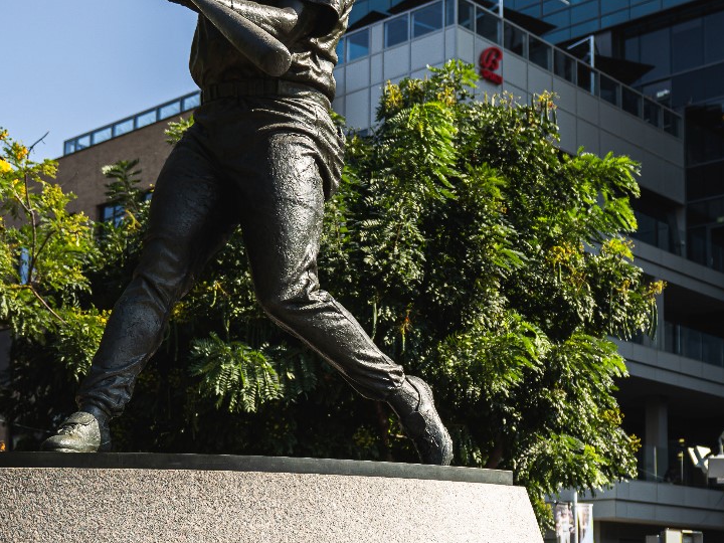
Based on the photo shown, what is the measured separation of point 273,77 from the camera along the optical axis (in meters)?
7.54

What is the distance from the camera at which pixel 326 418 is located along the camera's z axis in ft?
64.4

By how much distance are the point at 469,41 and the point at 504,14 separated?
13.3 metres

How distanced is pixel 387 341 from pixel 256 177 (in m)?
12.2

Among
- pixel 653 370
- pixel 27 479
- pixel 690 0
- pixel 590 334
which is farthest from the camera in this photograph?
pixel 690 0

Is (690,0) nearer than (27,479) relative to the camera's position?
No

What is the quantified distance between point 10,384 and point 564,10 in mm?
35205

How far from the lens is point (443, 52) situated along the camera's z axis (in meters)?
38.9

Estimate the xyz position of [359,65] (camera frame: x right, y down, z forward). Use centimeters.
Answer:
(-5, -576, 4065)

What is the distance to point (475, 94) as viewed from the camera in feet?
84.1

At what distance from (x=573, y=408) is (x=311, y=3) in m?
12.8

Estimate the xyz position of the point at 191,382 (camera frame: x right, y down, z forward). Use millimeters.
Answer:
(-2318, 1522, 19580)

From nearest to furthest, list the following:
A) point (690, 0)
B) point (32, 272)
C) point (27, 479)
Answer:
point (27, 479)
point (32, 272)
point (690, 0)

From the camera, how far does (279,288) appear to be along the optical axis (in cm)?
745

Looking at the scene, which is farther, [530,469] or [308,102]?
[530,469]

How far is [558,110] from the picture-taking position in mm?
42097

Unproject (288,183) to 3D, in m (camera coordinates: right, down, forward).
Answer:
(-0.38, -0.46, 7.52)

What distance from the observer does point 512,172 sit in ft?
70.5

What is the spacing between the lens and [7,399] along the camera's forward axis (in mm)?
22700

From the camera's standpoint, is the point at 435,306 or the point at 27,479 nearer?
the point at 27,479

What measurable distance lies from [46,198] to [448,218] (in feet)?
19.6

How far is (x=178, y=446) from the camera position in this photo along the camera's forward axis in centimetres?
2077

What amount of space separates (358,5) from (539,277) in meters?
44.3
